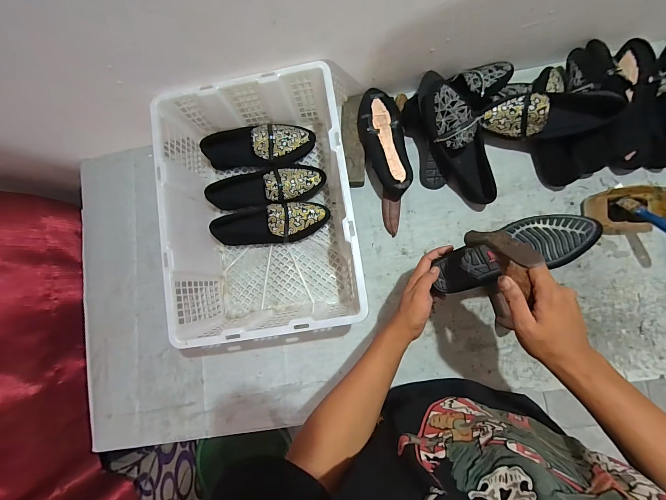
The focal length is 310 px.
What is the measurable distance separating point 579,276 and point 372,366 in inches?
19.31

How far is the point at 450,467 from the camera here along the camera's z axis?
293 mm

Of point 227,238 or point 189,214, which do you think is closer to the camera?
point 189,214

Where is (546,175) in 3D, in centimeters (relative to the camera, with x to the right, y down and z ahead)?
(45.8, -15.9, 66.0)

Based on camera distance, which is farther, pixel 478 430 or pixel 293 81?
pixel 293 81

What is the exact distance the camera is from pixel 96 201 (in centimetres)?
74.5

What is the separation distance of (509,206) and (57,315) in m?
1.109

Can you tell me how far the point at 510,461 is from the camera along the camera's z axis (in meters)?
0.272

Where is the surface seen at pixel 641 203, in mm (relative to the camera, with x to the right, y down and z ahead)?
(617, -94, 617)

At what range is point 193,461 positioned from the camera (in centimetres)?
115.1

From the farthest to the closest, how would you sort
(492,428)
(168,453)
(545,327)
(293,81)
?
(168,453) → (293,81) → (545,327) → (492,428)

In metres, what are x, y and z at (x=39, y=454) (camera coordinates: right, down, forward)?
(-0.691, 0.482, 0.727)

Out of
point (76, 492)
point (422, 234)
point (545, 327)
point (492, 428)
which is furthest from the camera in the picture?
point (76, 492)

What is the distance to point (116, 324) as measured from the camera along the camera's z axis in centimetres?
71.8

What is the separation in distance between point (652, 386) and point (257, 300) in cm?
161.4

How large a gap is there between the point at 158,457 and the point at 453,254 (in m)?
1.138

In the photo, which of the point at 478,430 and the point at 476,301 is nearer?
the point at 478,430

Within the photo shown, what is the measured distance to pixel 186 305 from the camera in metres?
0.584

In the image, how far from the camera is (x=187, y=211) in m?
0.628

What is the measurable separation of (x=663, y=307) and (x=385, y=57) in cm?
73.4

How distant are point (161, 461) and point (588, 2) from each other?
159.2 cm

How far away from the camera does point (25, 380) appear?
719mm

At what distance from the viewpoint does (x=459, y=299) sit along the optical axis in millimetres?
651
